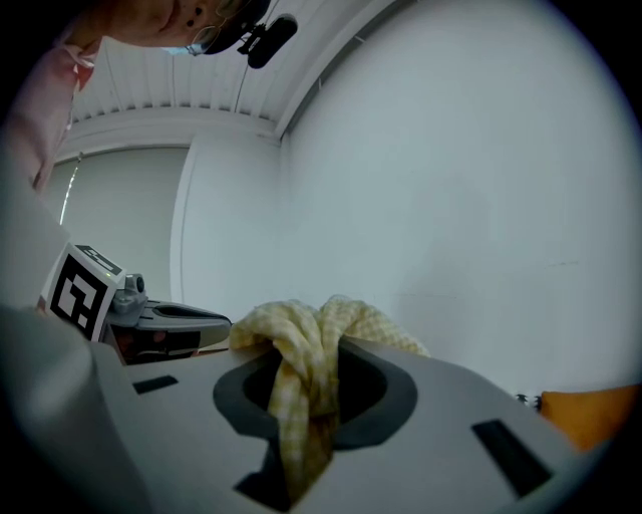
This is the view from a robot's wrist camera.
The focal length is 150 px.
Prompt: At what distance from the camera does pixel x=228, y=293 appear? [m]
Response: Approximately 1.114 meters.

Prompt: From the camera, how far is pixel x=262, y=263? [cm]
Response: About 129.0 centimeters.

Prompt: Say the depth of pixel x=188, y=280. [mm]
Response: 963 millimeters.

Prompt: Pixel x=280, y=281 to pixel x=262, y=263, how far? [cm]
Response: They're about 23.2 centimeters apart.

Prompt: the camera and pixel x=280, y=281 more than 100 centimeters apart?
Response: yes

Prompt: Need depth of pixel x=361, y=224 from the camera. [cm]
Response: I'd estimate 66.8 centimeters.

